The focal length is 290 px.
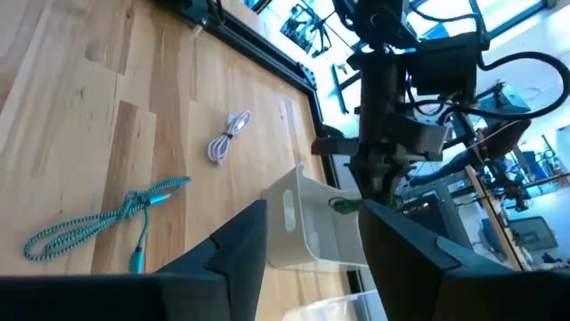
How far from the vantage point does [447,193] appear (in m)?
2.910

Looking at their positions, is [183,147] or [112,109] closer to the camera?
[112,109]

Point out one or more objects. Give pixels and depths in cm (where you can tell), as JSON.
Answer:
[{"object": "green cable", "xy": [344, 205]}, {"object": "grey bin", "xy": [298, 222], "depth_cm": 36.7}]

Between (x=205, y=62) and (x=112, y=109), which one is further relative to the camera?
(x=205, y=62)

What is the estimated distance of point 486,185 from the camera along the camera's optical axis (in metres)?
2.940

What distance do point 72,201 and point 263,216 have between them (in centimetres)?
25.5

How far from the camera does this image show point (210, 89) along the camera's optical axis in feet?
1.532

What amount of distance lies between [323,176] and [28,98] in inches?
18.86

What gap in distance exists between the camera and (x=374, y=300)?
0.467 metres

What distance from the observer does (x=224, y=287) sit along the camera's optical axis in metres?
0.058

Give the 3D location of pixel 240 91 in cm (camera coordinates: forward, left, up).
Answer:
(52.7, 9.2, 12.6)

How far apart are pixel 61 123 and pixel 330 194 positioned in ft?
1.278

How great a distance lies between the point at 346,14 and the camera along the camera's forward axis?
1.138ft

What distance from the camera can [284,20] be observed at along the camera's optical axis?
2903mm

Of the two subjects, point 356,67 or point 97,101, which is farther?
point 356,67

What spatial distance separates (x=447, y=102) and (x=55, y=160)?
41.3 cm

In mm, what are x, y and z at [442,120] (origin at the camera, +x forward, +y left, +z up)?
(332, -175, 46)

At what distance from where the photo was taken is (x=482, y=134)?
292.6 cm
